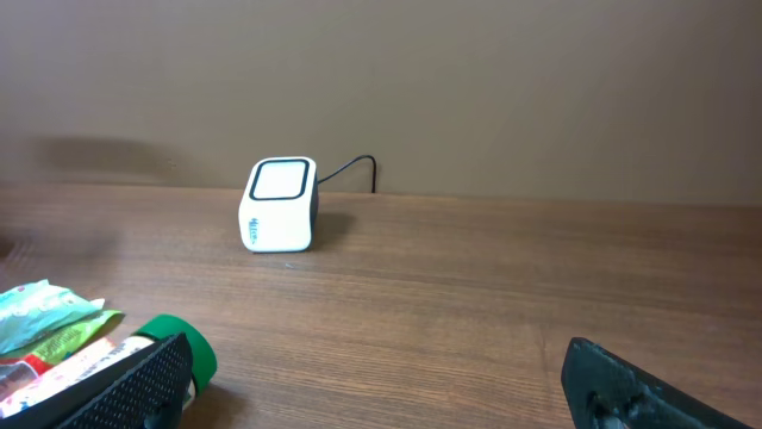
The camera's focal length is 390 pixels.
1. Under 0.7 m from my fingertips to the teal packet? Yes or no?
yes
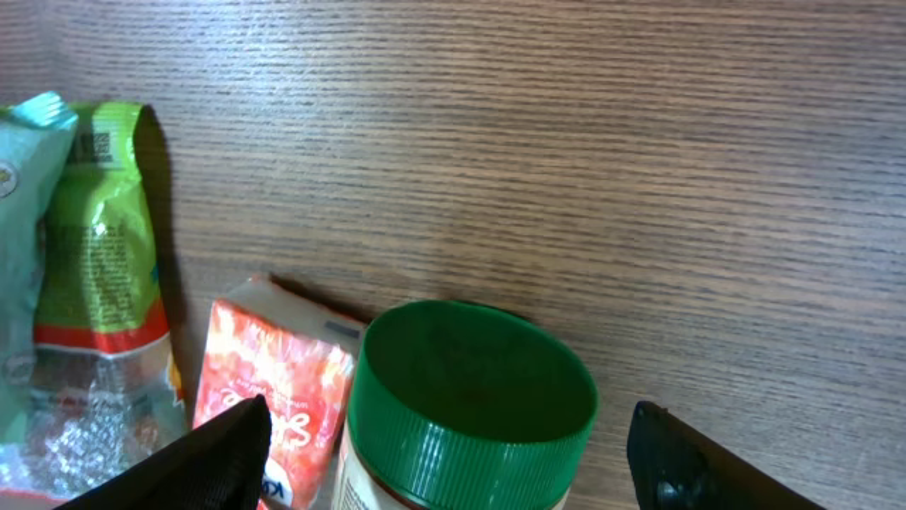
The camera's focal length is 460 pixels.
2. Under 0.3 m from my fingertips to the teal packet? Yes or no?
yes
